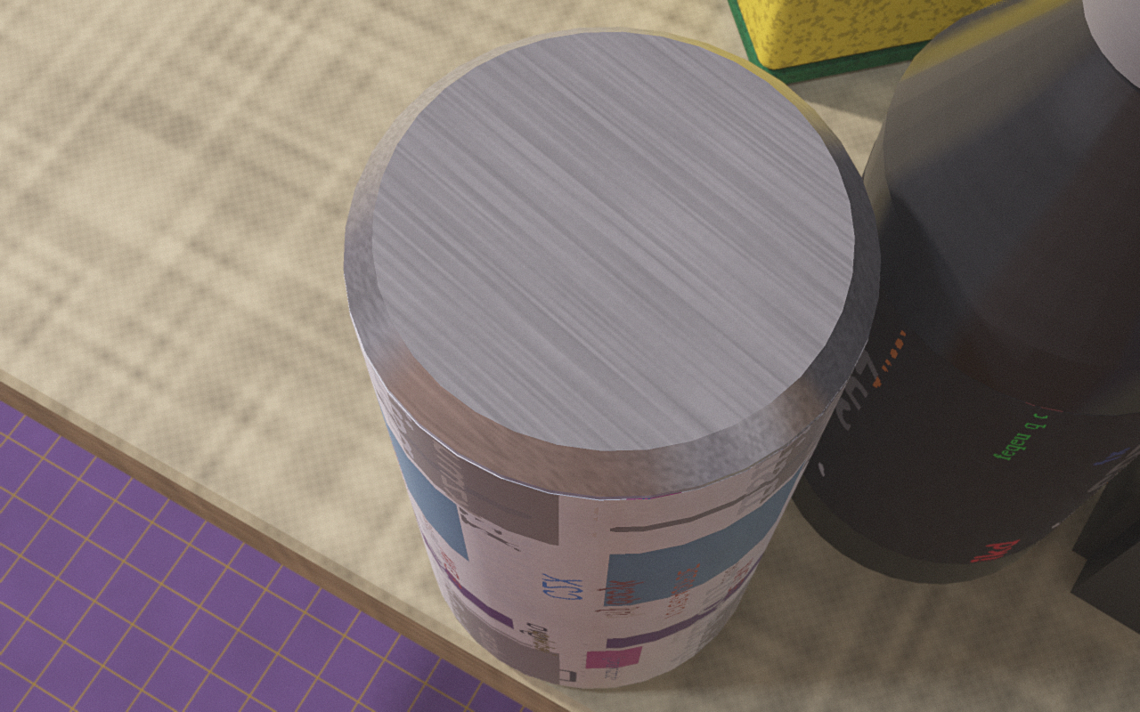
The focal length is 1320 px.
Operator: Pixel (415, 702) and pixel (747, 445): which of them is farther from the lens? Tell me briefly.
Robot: Pixel (415, 702) is the more distant one.
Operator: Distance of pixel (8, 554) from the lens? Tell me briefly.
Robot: Looks like 93.1 cm.
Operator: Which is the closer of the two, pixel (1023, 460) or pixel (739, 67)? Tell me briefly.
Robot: Pixel (739, 67) is closer to the camera.
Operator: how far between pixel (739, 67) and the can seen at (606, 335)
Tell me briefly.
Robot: They're about 4.2 cm apart.
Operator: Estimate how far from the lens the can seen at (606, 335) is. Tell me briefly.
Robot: 15.3 cm, roughly.
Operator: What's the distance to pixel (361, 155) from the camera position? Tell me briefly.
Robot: 30.8 cm.
